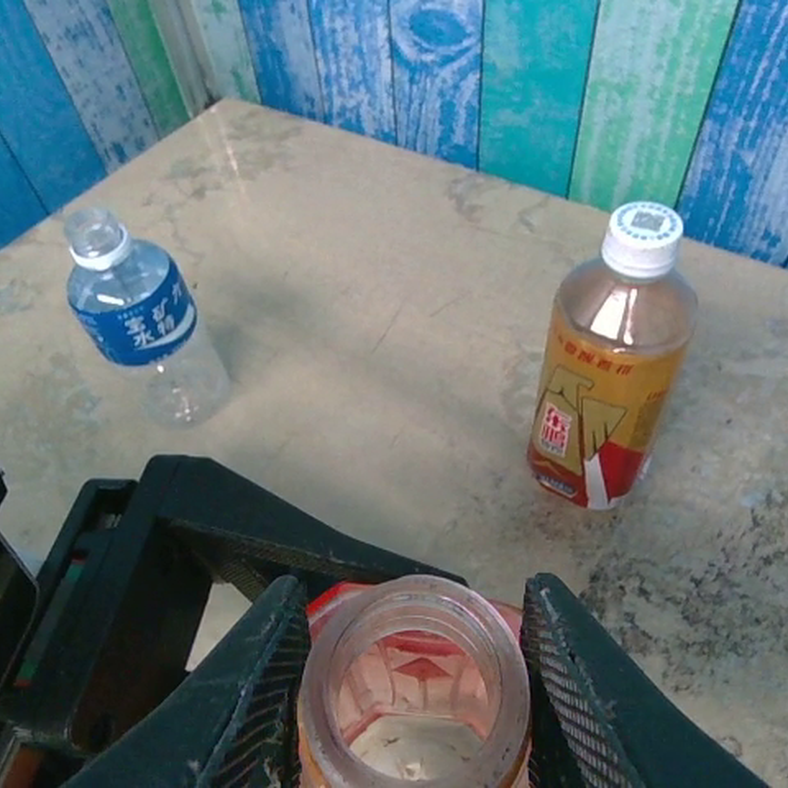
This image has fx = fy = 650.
To slip past the white cap seen at [642, 238] without contact, should the gripper travel along the left or right part of the frame? Answer: left
Would the amber tea bottle seen at [624, 307] sit on the left once the photo is rotated through 180 degrees? Answer: yes
Suppose the robot's fingers can barely span the white cap seen at [642, 238]. Would they span the amber tea bottle seen at [624, 307]? Answer: no
Would a photo of the amber tea bottle seen at [624, 307] taken from the same distance as one of the white cap seen at [642, 238] show it smaller? Answer: no
